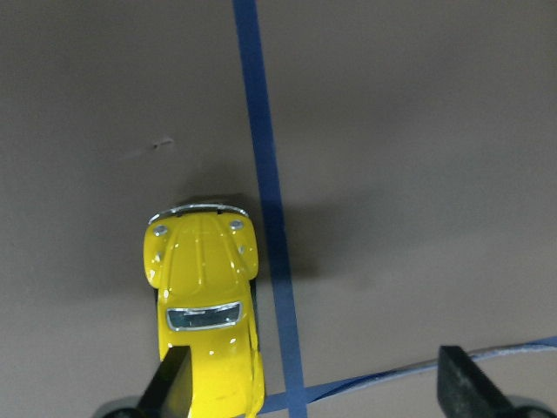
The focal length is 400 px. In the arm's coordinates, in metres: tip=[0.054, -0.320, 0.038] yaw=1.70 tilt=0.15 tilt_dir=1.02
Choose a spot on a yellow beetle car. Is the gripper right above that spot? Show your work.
Yellow beetle car: pixel (200, 247)
Going straight down, the gripper lands at: (295, 307)
Gap right in the image ~ -0.043 m
Gap up in the image ~ 0.041 m
Image right, in the arm's axes = (cos(yaw), sin(yaw)) = (cos(1.70), sin(1.70)) = (-0.129, 0.992)
Image up, in the arm's axes = (-sin(yaw), cos(yaw)) = (-0.992, -0.129)
Move = gap right * image right + gap up * image up = -0.043 * (-0.129, 0.992) + 0.041 * (-0.992, -0.129) = (-0.035, -0.048) m
Goal = tip + move = (0.054, -0.320) + (-0.035, -0.048) = (0.019, -0.368) m
Distance to move = sqrt((-0.035)**2 + (-0.048)**2) = 0.059 m
Lined up (within 0.02 m)? 0.059 >= 0.02, so no
